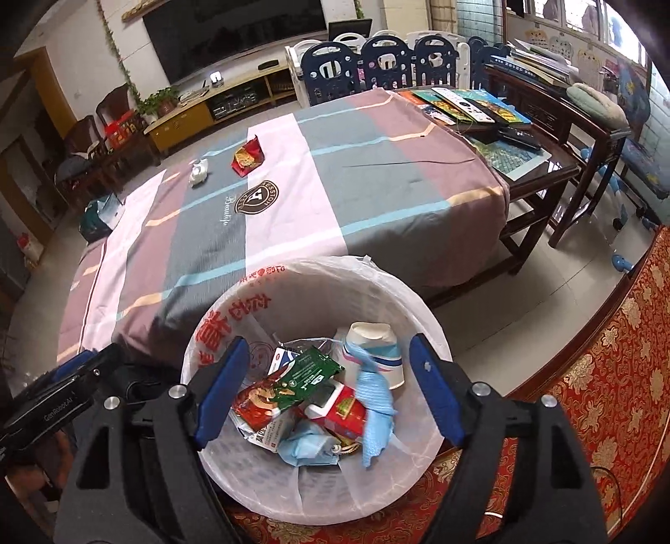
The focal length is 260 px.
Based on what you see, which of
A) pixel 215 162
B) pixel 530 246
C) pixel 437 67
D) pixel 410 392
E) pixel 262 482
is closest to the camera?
pixel 262 482

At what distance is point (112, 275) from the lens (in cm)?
38.9

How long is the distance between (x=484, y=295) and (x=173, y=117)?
2.599 m

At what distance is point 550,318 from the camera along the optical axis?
1.976ft

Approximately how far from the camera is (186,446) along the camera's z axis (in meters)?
0.049

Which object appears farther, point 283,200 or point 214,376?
point 283,200

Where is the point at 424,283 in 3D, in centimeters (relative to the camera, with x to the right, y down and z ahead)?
(15.0, 2.0, 39.6)

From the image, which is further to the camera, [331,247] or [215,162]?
[215,162]

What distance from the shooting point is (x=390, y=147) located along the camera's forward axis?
42.3 cm

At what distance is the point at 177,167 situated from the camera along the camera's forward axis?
1.934 ft

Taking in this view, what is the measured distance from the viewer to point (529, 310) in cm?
63.9

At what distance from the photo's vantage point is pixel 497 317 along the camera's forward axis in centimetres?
65.5

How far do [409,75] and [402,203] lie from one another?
1623mm

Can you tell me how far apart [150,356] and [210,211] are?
26.8cm

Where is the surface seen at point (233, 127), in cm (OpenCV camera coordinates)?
(-88.5, -130.4, 193.9)

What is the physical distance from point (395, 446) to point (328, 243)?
246 millimetres

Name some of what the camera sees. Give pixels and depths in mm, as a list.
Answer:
- white bag-lined plastic bin (419,318): 230 mm

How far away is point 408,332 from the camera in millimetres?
259
